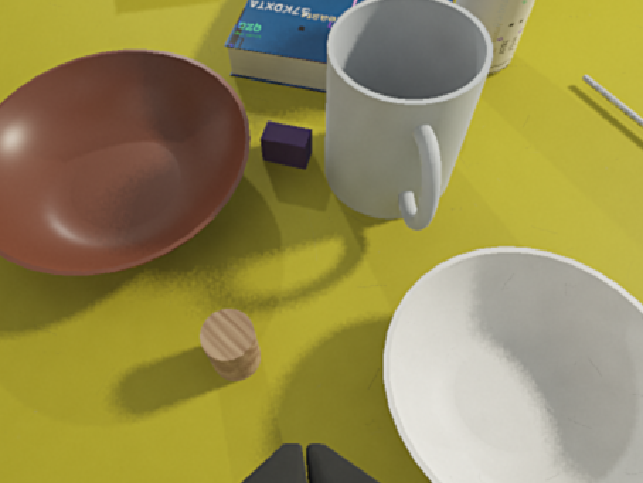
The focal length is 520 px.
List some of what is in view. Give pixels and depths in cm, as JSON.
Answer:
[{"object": "bowl", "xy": [541, 397], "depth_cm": 29.3}, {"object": "cylinder", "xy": [231, 344], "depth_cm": 26.9}, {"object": "block", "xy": [286, 145], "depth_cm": 35.8}, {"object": "mug", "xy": [385, 129], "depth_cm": 28.4}]

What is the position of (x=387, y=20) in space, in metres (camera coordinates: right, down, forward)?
(0.039, -0.134, 0.321)

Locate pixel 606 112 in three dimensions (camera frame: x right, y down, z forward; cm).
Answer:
(21.2, -9.6, 40.5)

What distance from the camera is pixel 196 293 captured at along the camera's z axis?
0.326 meters

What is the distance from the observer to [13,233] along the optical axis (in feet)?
1.051

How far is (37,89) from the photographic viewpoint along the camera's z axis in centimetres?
36.7

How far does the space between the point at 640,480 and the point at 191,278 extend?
26.1 cm

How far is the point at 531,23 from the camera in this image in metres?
0.457

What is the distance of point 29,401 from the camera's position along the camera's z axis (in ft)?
0.951

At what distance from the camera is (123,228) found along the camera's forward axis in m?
0.346

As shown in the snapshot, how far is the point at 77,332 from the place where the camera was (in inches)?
12.28

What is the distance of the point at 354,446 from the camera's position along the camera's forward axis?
28.1cm

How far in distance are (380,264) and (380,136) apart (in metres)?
0.087
